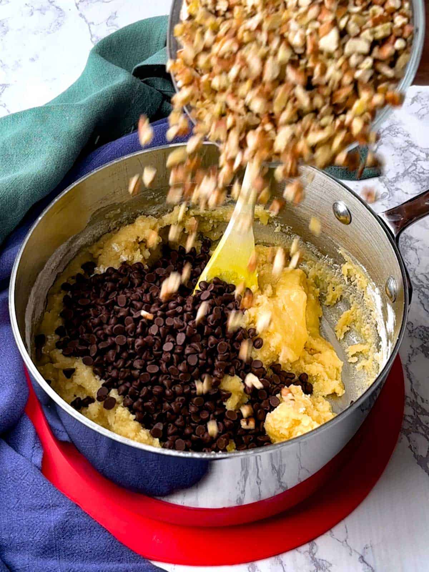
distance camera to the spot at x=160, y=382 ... 23.2 in.
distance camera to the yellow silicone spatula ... 24.3 in.
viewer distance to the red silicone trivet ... 22.2 in.
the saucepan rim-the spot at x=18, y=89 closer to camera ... The saucepan rim.
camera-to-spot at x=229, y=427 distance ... 22.8 in.
